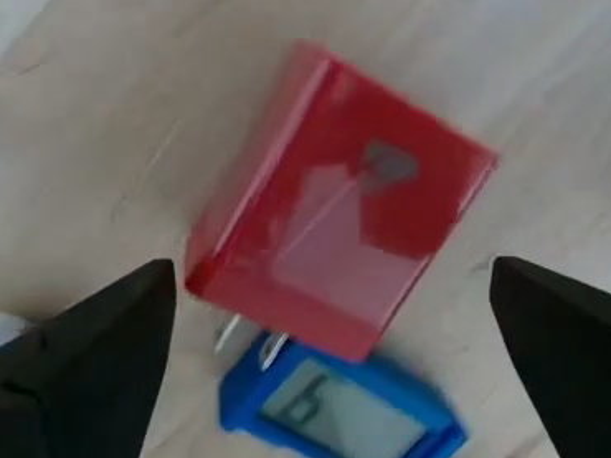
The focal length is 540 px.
vertical distance from gripper axis to the red block at [334, 210] (tool frame), in cm? Digits only. Count up as positive.
+1.6
